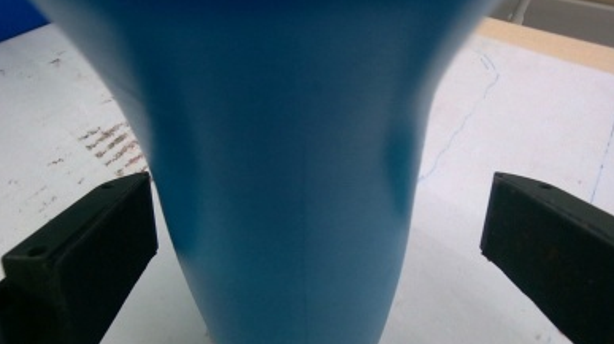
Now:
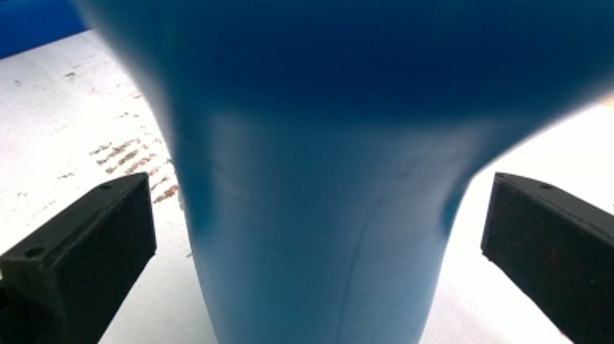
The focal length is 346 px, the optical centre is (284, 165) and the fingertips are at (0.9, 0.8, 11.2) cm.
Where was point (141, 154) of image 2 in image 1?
[130, 137]
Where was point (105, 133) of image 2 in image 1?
[93, 118]
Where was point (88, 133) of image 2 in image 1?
[75, 119]
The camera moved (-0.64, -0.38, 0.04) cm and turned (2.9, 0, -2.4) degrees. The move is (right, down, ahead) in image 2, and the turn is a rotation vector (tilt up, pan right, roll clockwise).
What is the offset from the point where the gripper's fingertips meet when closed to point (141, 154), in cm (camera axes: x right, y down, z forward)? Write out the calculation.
Same point in image 1: (130, 137)
Lens distortion: small
With the camera's turn undone = (130, 137) rotated by (-2.9, 0, 2.4) degrees = (131, 148)
Disparity in x = 131 − 141 = -10 px
Pixels from centre = 131 − 284 = -153 px
Depth = (focal length × move right − pixels from centre × move ahead) ÷ disparity = (346 × (-0.64) − (-153) × 0.04) ÷ (-10) = (-221.44 − (-6.12)) ÷ (-10) = -215.32 ÷ (-10) = 21.5 cm
Right of the camera = (x − centre x) × depth ÷ focal length = (141 − 284) × 21.5 ÷ 346 = -8.9 cm
Down from the camera = (y − centre y) × depth ÷ focal length = (154 − 165) × 21.5 ÷ 346 = -0.7 cm
From the fingertips = (right, down, depth) − fingertips = (-8.9, -0.7, 21.5) − (0.9, 0.8, 11.2) = (-9.8, -1.5, 10.3) cm
If I closed now, would that point be between the fingertips? no
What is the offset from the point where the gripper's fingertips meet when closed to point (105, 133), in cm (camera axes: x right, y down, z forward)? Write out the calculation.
Same point in image 1: (93, 118)
Lens distortion: small
With the camera's turn undone = (93, 118) rotated by (-2.9, 0, 2.4) degrees = (96, 128)
Disparity in x = 96 − 105 = -9 px, too small to triangulate
Depth by eye ≈ 23.8 cm
Right of the camera = (x − centre x) × depth ÷ focal length = (105 − 284) × 23.8 ÷ 346 = -12.3 cm
Down from the camera = (y − centre y) × depth ÷ focal length = (133 − 165) × 23.8 ÷ 346 = -2.2 cm
From the fingertips = (right, down, depth) − fingertips = (-12.3, -2.2, 23.8) − (0.9, 0.8, 11.2) = (-13.2, -3.0, 12.6) cm
If I closed now, would that point be between the fingertips? no
